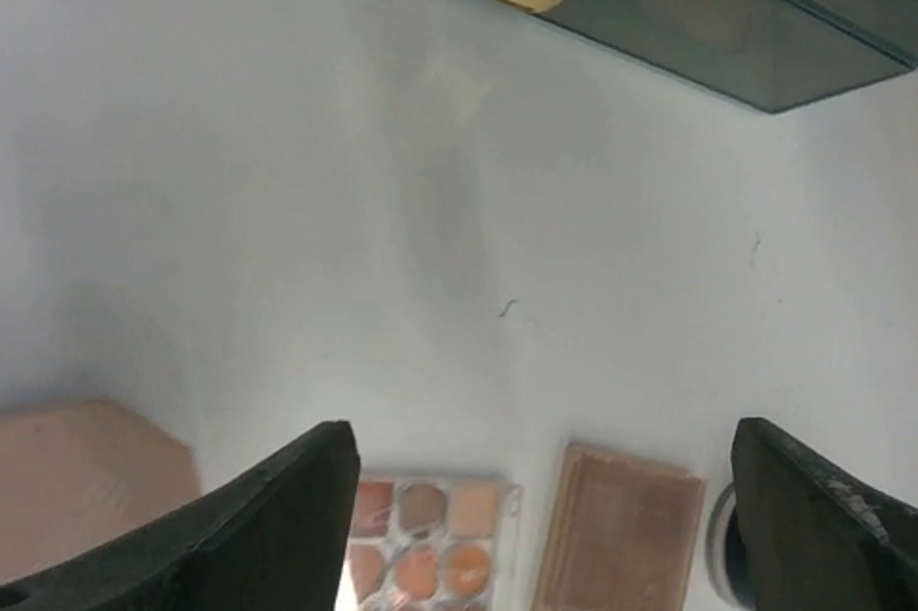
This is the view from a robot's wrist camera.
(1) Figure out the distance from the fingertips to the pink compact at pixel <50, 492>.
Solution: 13.4 cm.
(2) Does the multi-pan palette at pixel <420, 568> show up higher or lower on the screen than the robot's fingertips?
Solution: Lower.
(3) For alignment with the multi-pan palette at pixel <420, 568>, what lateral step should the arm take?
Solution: Left: 4.3 cm.
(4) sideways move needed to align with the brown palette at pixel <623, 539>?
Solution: Right: 3.0 cm.
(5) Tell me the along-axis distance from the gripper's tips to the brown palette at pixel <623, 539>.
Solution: 6.3 cm.
